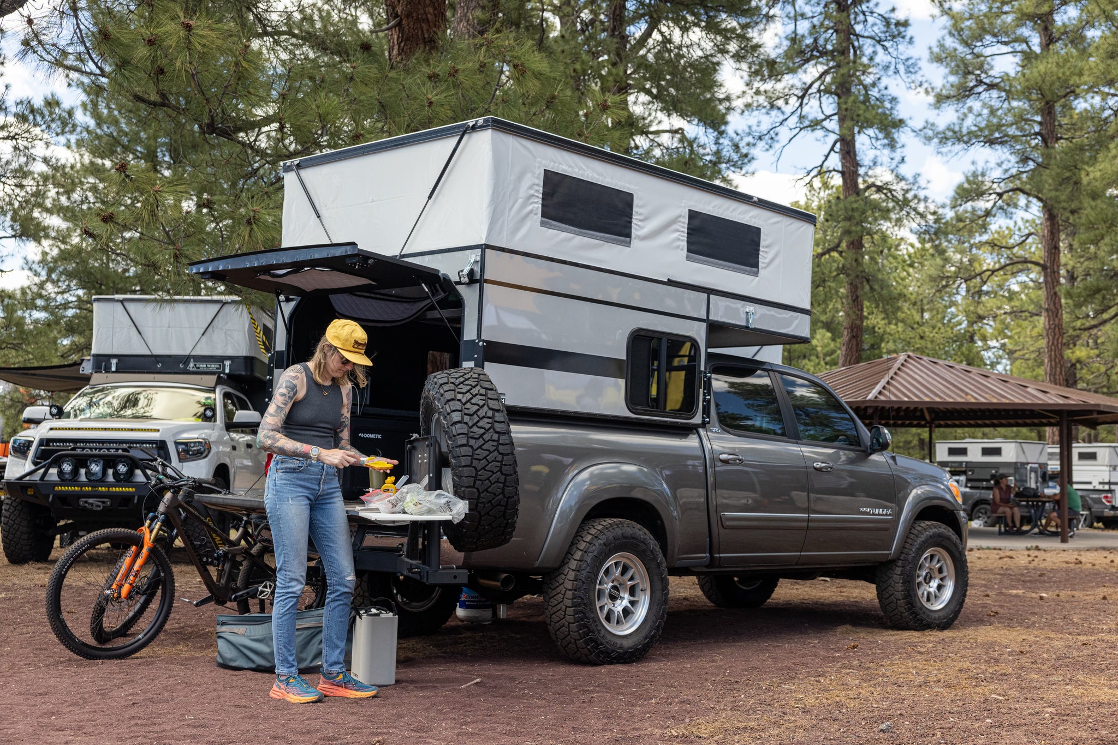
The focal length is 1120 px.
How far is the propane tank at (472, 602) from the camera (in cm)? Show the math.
Endpoints: (455, 612), (493, 612)
Real size ~ 28.4 cm
Size in the image = 493 - 455 = 38 px
Depth = focal length * real size / size in the image = 1120 * 28.4 / 38 = 837.1 cm
